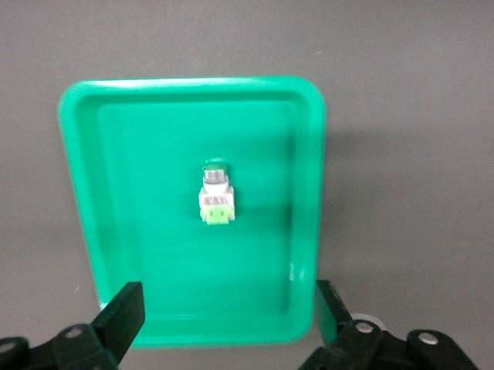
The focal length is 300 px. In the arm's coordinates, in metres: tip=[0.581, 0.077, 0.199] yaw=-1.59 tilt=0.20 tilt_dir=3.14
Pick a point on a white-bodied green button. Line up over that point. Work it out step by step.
White-bodied green button: at (215, 197)
Going straight down, the gripper lands at: (239, 193)
Error right in the image ≈ -0.025 m
Error up in the image ≈ 0.005 m
Image right, in the arm's axes = (cos(yaw), sin(yaw)) = (cos(-1.59), sin(-1.59)) = (-0.019, -1.000)
Image up, in the arm's axes = (-sin(yaw), cos(yaw)) = (1.000, -0.019)
Move = error right * image right + error up * image up = -0.025 * (-0.019, -1.000) + 0.005 * (1.000, -0.019) = (0.005, 0.025) m
New position = tip + move = (0.581, 0.077) + (0.005, 0.025) = (0.586, 0.102) m
Distance to move = sqrt(0.005^2 + 0.025^2) = 0.025 m
Already lined up (within 0.02 m)? 0.025 >= 0.02, so no
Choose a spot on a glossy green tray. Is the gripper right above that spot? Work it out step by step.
Glossy green tray: at (81, 200)
Going straight down, the gripper lands at: (239, 193)
Error right in the image ≈ -0.171 m
Error up in the image ≈ 0.005 m, ignoring height (the point only appears below the landing spot because of the viewpoint)
Image right, in the arm's axes = (cos(yaw), sin(yaw)) = (cos(-1.59), sin(-1.59)) = (-0.019, -1.000)
Image up, in the arm's axes = (-sin(yaw), cos(yaw)) = (1.000, -0.019)
Move = error right * image right + error up * image up = -0.171 * (-0.019, -1.000) + 0.005 * (1.000, -0.019) = (0.008, 0.171) m
New position = tip + move = (0.581, 0.077) + (0.008, 0.171) = (0.589, 0.248) m
Distance to move = sqrt(0.008^2 + 0.171^2) = 0.171 m
Lined up (within 0.02 m)? 0.171 >= 0.02, so no
